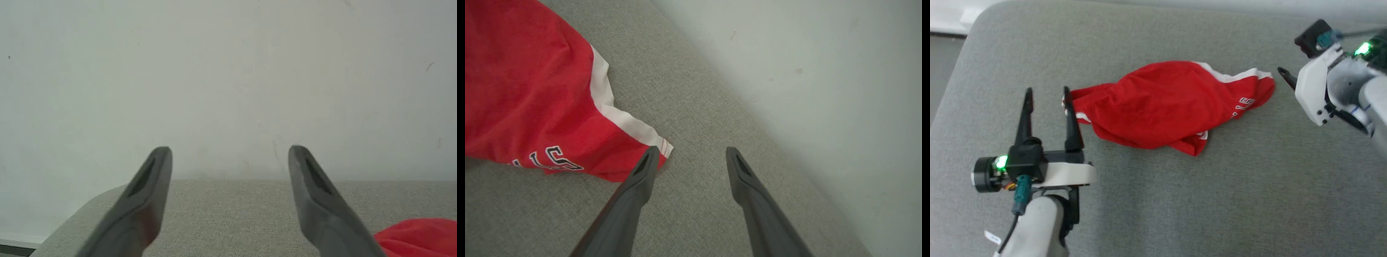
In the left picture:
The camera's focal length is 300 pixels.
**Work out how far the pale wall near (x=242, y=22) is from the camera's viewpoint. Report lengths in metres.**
Estimated at 0.456 m.

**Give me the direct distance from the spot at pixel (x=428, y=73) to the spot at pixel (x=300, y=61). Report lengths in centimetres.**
roughly 19.2 cm

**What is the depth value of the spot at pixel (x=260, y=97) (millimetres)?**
511 mm from the camera.

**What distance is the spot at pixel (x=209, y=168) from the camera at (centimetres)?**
Estimated at 61.3 cm.

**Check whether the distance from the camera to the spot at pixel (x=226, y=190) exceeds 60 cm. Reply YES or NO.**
NO.

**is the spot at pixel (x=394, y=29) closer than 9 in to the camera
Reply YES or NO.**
NO.

